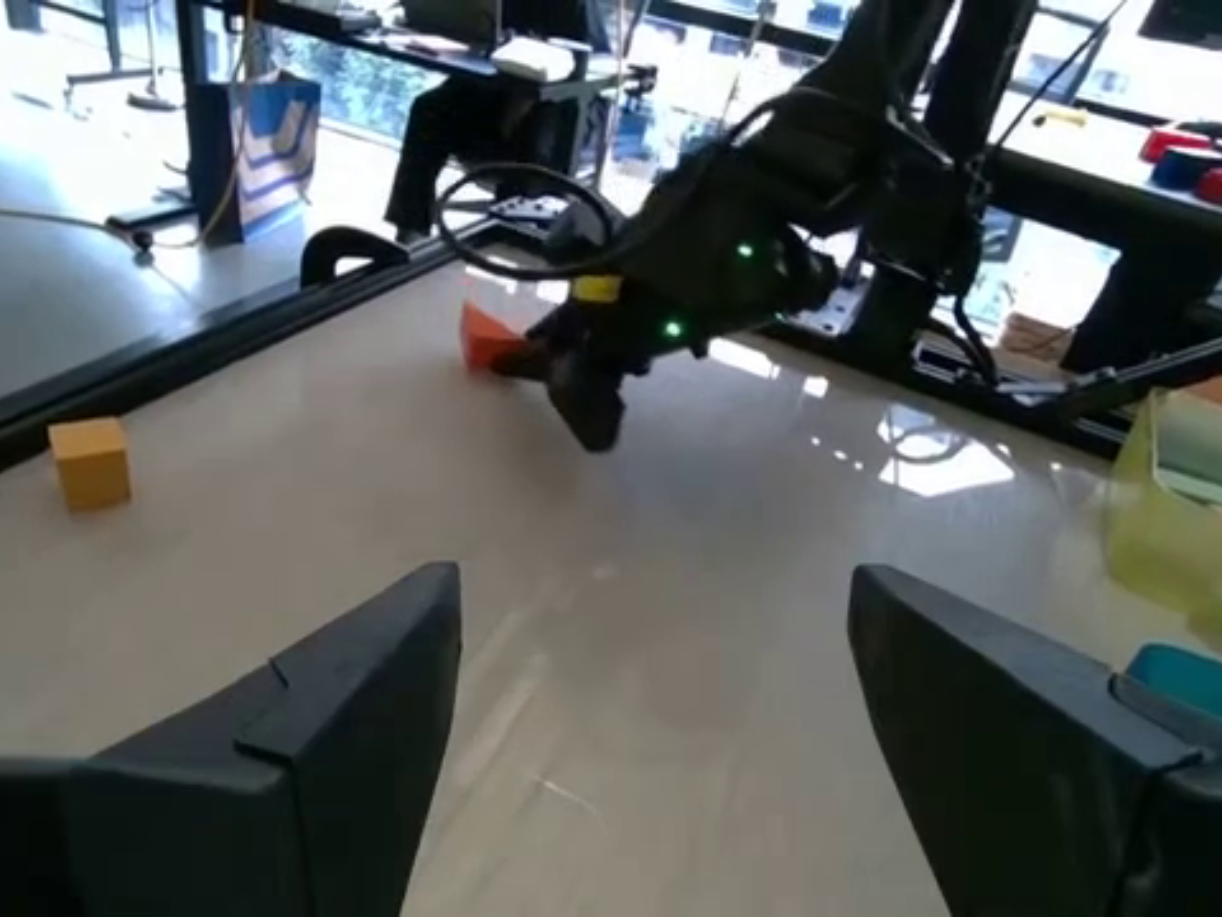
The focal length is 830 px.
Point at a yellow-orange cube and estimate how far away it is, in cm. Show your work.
Position in the image: (90, 459)
Edges: (85, 422), (96, 510)
Span in pixels = sqrt((96 - 85)**2 + (510 - 422)**2) = 89 px
Actual span ~ 4.3 cm
Depth = focal length * actual span / span in pixels = 830 * 4.3 / 89 = 40.1 cm
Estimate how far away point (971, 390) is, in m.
0.674
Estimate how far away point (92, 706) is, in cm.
31.4
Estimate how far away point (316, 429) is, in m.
0.490
